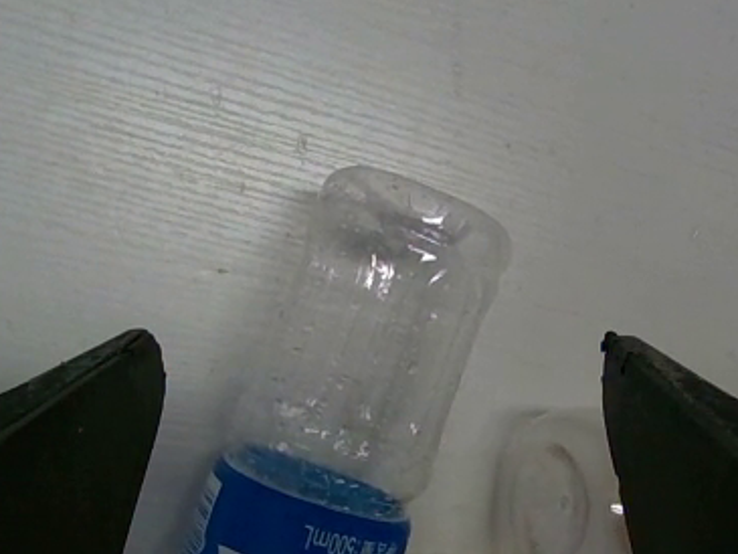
shallower of pixel x=540, y=9 and pixel x=621, y=474	pixel x=621, y=474
range to pixel x=328, y=37	280 mm
3D distance between pixel x=643, y=189 and pixel x=65, y=310	221 mm
camera-to-pixel x=249, y=51 distance	273 mm
depth of pixel x=643, y=189	316 mm
